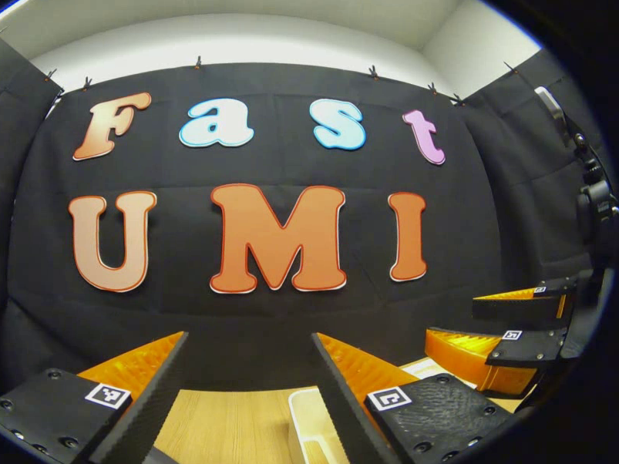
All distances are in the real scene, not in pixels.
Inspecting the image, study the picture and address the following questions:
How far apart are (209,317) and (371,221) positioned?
1.961 ft

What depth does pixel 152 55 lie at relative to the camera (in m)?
0.709

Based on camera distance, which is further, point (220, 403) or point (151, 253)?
point (151, 253)

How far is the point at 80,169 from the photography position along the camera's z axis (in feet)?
1.845

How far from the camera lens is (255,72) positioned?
0.800 m

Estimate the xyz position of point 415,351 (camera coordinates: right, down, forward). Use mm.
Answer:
(389, 447, 698)

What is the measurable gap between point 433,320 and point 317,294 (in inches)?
16.78

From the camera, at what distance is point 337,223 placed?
76.1 cm

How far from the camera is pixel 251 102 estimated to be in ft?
2.499

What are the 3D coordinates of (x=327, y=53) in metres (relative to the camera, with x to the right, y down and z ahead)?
(0.168, -1.009, 0.943)

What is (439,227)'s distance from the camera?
2.526 feet

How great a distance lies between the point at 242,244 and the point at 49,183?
2.668 ft

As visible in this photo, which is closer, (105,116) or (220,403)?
(220,403)

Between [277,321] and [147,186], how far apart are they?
62.8 centimetres

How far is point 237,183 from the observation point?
0.700 metres

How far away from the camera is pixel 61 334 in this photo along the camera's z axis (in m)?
0.456

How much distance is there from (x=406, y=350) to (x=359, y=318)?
0.740 feet

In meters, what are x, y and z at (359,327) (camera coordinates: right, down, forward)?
(0.179, 0.348, 0.744)

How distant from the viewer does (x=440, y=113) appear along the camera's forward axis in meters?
0.826

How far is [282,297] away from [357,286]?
0.237 metres
